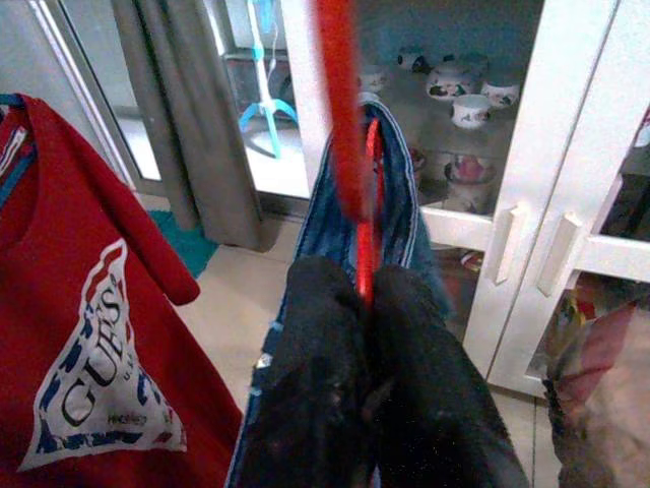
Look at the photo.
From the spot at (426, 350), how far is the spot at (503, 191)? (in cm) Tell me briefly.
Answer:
Going straight from the spot at (426, 350) to the spot at (503, 191) covers 54.0 cm.
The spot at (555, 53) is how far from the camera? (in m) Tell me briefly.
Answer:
In camera coordinates, the spot at (555, 53) has a depth of 0.440 m.
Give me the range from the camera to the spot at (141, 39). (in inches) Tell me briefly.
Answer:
In this image, the depth of the spot at (141, 39) is roughly 35.7 in.
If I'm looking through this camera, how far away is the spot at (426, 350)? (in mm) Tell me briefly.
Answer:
Seen from the camera, the spot at (426, 350) lies at a depth of 65 mm.
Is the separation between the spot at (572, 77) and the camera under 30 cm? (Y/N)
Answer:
N.
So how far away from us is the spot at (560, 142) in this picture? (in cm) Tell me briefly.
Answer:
The range from the camera to the spot at (560, 142) is 48.8 cm.
